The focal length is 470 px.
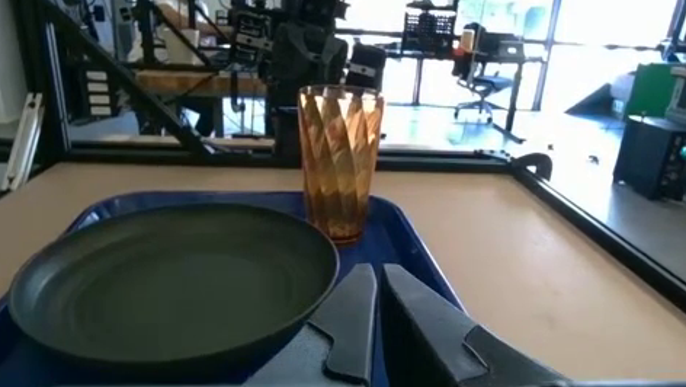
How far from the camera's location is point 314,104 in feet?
1.585

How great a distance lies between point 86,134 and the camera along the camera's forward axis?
0.854 meters

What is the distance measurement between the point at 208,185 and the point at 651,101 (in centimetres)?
508.9

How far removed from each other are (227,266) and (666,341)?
0.393 m

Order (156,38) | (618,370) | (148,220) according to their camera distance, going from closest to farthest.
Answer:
(618,370) < (148,220) < (156,38)

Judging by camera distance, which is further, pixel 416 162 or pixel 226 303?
pixel 416 162

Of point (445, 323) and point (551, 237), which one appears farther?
point (551, 237)

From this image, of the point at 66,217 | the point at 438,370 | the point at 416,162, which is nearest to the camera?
the point at 438,370

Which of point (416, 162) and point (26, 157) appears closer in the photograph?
point (26, 157)

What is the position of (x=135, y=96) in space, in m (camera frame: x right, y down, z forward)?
(-0.321, -0.149, 0.737)

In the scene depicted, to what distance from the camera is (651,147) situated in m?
3.804

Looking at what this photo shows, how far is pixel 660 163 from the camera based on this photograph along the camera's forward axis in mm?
3733

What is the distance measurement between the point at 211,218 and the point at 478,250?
30.2cm

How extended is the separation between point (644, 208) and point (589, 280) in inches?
141.57

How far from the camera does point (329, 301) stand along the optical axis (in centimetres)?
8.2

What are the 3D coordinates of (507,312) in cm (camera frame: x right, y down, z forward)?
(15.2, 10.9, 43.2)

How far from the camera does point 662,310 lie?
1.465ft

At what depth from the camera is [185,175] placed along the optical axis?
0.734m

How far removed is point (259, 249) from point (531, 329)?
0.262m

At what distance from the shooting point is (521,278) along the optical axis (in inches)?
19.38

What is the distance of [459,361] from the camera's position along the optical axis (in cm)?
6.4

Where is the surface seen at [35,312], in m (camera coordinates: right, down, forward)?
(-0.230, 0.089, 0.347)

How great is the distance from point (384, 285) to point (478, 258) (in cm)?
46.4
